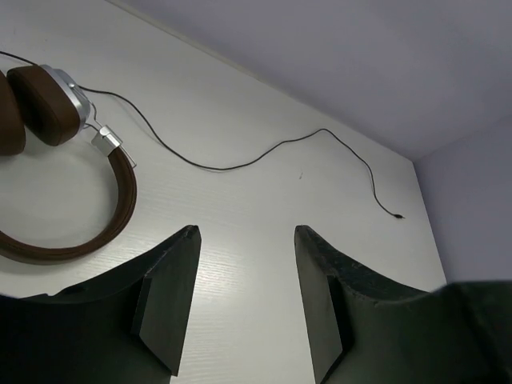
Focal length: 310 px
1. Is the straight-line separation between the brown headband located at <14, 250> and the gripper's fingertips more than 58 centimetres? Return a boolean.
false
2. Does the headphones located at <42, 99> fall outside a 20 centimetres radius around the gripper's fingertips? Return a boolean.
true
